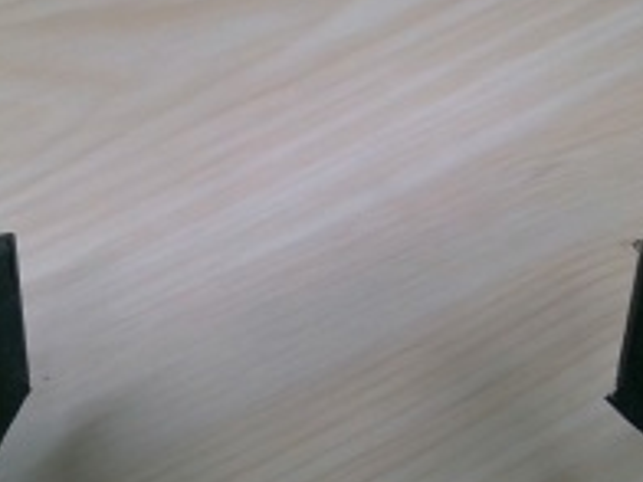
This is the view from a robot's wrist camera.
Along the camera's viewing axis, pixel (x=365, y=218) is 0.131 metres out.
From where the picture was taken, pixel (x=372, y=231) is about 0.130 metres away.
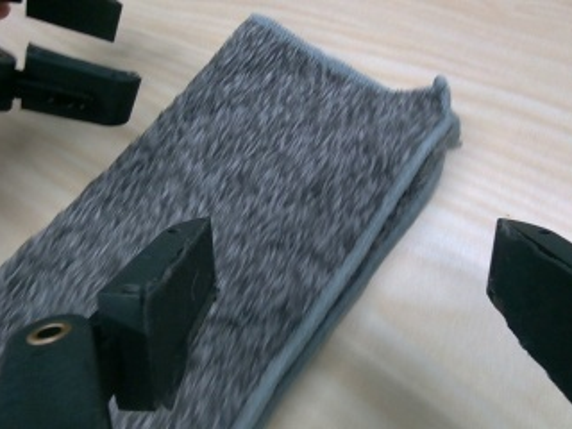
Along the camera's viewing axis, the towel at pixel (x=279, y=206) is 0.165 metres out.
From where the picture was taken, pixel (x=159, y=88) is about 0.226 metres away.
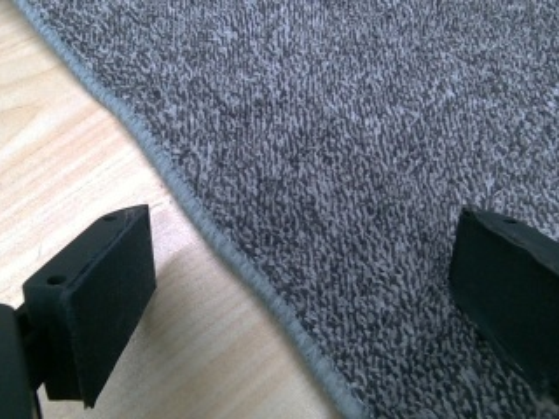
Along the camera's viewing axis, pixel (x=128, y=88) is 0.133 metres out.
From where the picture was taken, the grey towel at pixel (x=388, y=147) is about 0.112 metres away.
